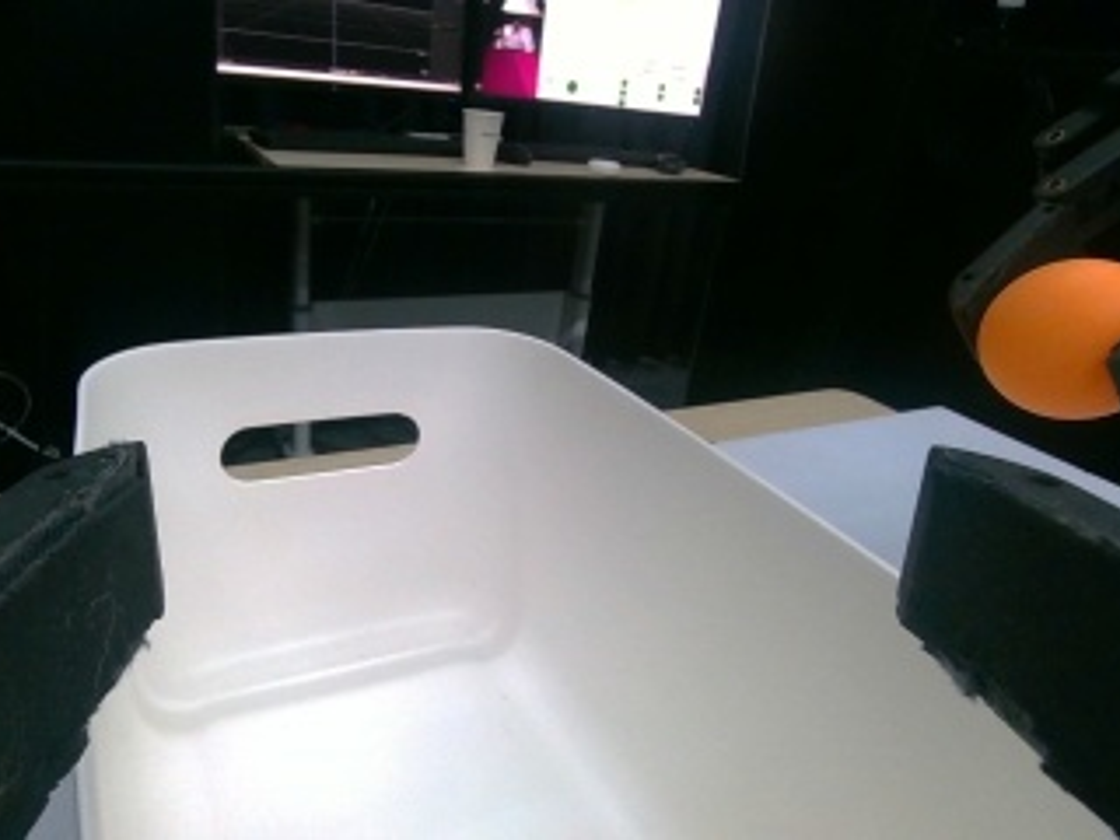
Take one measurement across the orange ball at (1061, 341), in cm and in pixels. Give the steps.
True span ≈ 4.0 cm
Opposite edges: (1031, 411), (1096, 261)
Span in pixels = √((1096 − 1031)² + (411 − 261)²) = 163 px
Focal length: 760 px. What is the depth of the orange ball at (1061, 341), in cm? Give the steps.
Distance from the camera = focal length × true span / span in pixels = 760 × 4.0 / 163 = 18.7 cm
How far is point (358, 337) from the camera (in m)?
0.31
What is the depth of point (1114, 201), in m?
0.21
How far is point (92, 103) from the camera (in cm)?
126.8
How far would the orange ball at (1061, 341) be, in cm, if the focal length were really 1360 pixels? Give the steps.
Distance from the camera = focal length × true span / span in pixels = 1360 × 4.0 / 163 = 33.4 cm
